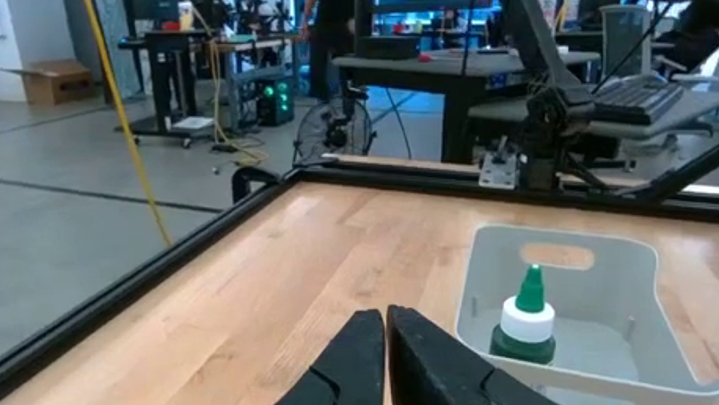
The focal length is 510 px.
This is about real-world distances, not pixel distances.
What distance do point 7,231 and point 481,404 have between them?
3.053m

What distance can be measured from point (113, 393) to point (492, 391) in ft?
1.188

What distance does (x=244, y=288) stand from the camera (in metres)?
0.498

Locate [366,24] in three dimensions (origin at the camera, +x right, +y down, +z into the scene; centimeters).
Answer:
(1.6, -44.0, 128.7)

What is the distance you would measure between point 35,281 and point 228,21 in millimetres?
2597

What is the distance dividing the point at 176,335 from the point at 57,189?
10.577 feet

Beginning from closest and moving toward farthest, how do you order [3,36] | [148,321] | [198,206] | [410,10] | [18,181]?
[148,321] → [410,10] → [198,206] → [18,181] → [3,36]

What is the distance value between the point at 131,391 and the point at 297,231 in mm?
309

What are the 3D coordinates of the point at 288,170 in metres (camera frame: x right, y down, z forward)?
(-0.116, -0.051, 0.821)

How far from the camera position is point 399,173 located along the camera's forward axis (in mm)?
832

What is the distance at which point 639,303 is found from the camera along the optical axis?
411 mm

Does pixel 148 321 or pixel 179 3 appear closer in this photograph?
pixel 148 321

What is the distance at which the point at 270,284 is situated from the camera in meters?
0.506

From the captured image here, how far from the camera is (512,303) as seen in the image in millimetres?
291

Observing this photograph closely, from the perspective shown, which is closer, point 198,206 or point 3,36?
point 198,206

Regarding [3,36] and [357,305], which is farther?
[3,36]

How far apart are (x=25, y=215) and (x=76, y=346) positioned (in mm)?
2818

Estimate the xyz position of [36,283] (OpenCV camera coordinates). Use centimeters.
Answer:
(-135.3, 33.8, 203.5)

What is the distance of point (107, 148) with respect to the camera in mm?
4001

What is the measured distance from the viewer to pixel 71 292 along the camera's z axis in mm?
1960

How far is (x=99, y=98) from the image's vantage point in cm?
561.3

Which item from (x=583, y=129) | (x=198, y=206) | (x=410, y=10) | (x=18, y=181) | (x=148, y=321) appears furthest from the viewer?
(x=18, y=181)

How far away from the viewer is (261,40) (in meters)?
4.040
